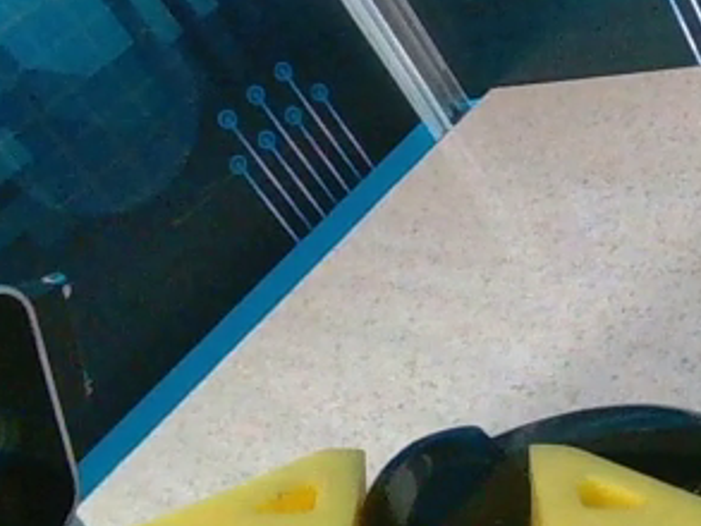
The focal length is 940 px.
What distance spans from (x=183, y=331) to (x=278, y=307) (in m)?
0.107

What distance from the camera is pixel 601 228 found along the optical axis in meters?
0.608

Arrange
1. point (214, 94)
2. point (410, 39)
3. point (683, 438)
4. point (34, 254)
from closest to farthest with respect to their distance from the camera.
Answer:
point (683, 438)
point (34, 254)
point (214, 94)
point (410, 39)

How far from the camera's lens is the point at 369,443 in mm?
579

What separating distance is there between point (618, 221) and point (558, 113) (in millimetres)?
206

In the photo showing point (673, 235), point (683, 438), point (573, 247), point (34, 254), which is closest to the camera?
point (683, 438)

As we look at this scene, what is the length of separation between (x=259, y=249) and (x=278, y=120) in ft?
0.404

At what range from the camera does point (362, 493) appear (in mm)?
84

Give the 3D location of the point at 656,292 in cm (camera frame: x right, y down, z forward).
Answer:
(17.3, 1.7, 52.3)

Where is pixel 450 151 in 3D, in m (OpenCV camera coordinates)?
(0.092, -0.102, 0.851)

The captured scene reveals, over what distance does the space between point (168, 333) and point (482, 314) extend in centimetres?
34.5

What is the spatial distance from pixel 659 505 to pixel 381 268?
0.673 m

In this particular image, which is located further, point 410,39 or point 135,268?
point 410,39

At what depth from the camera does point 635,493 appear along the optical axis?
0.080 meters

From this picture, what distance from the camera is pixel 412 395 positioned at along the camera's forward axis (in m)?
0.589

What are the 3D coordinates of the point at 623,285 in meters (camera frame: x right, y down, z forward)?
(0.161, 0.013, 0.548)

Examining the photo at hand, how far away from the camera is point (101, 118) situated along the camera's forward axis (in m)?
0.805

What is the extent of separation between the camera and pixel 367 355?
0.661 meters

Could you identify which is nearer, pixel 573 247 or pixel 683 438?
pixel 683 438

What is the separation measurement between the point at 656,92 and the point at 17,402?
2.135ft

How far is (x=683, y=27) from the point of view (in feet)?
2.254

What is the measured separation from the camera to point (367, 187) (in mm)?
934

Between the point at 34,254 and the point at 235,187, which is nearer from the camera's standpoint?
the point at 34,254
